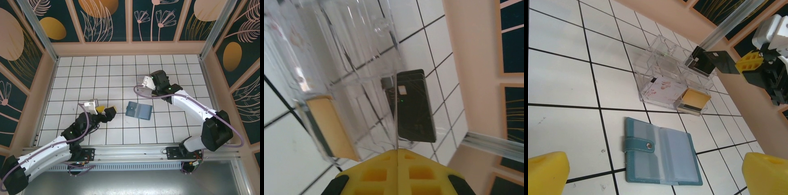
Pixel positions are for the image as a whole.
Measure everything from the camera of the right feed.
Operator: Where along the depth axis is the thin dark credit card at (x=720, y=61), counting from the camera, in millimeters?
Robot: 382 mm
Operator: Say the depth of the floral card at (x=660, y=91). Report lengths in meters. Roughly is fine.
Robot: 0.38 m
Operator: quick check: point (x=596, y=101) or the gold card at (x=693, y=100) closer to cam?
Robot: point (x=596, y=101)
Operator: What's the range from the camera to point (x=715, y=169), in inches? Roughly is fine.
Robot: 15 in
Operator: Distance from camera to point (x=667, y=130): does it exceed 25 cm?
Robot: yes
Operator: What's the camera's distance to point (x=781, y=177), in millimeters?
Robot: 68 mm
